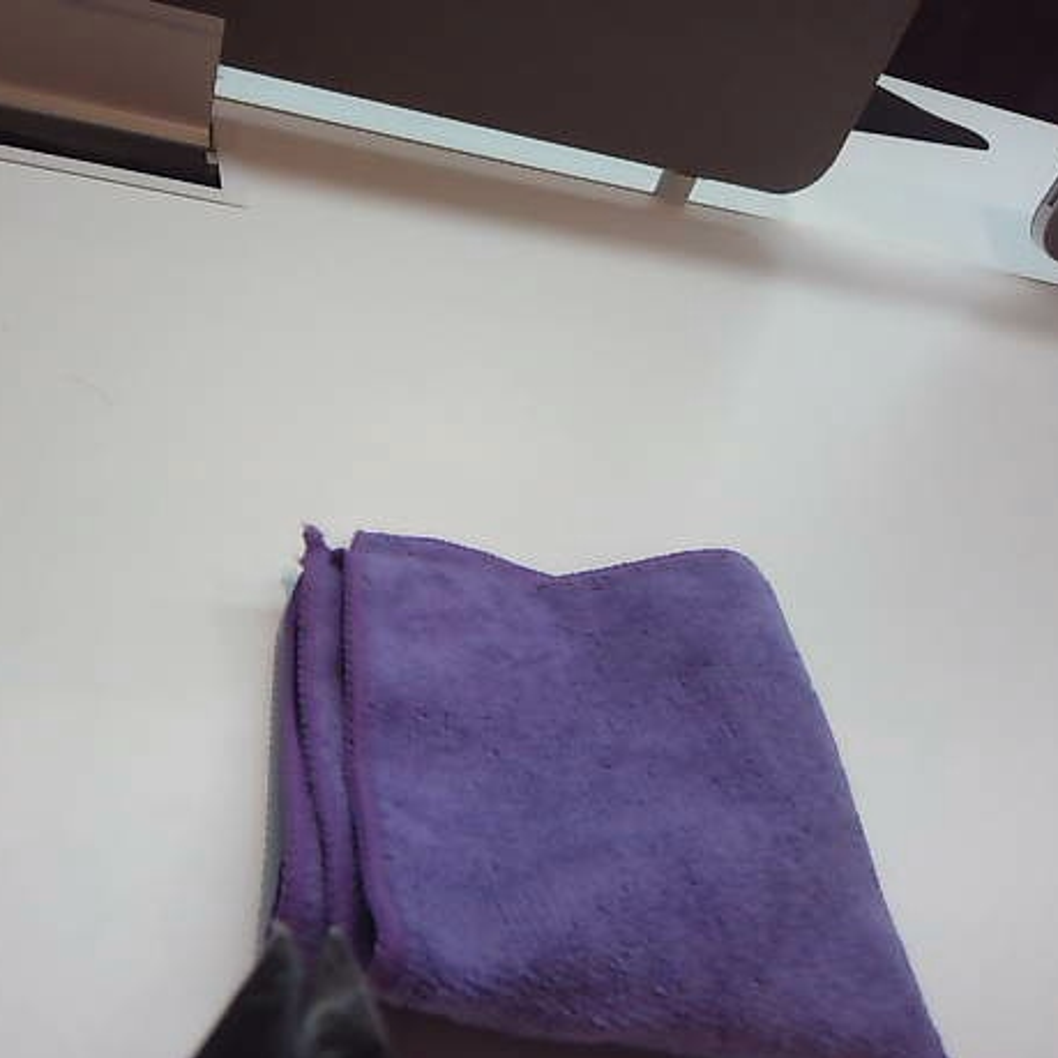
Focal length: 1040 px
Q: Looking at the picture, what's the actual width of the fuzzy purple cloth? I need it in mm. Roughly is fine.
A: About 142 millimeters.
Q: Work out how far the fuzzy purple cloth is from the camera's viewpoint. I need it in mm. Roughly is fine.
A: About 246 millimeters.
